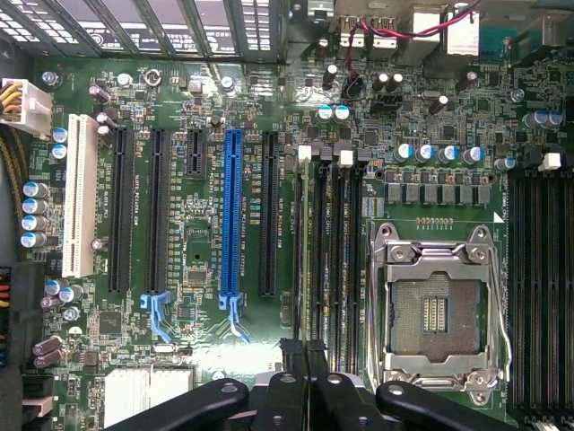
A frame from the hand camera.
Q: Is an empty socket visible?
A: yes
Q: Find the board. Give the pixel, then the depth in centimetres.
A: x=198, y=180, 20.0 centimetres
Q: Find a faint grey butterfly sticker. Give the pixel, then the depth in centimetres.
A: not in this picture
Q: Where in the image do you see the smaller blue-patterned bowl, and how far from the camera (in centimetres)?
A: not in frame
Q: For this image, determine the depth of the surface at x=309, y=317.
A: 19.8 centimetres
